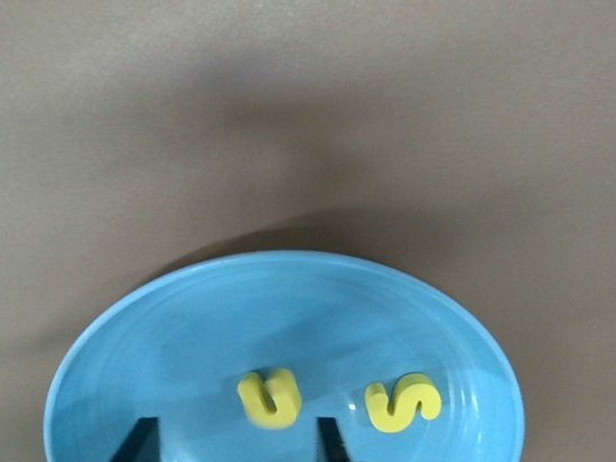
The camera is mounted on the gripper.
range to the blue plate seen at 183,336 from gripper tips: 4 cm
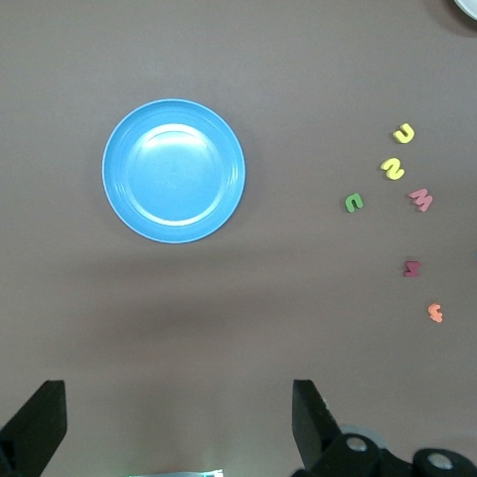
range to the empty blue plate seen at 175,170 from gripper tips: 42 cm
